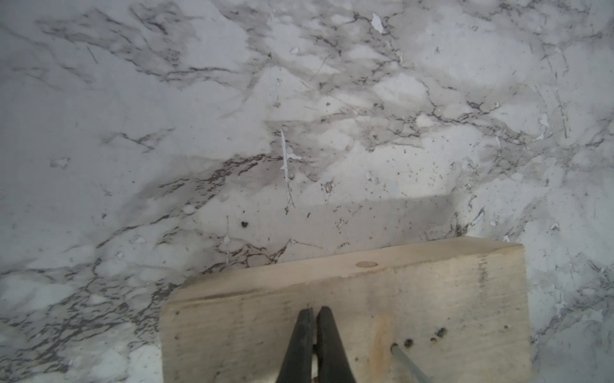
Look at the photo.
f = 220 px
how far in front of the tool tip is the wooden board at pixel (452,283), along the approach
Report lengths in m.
Around 0.010 metres forward.
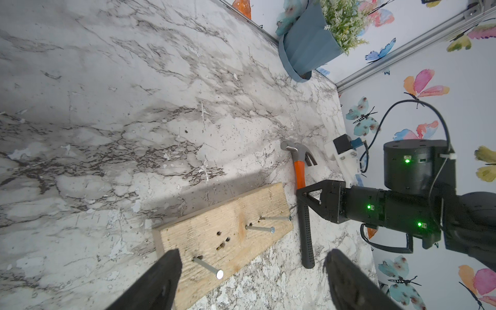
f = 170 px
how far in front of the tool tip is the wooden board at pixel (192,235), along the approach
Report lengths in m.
Around 0.076 metres forward.
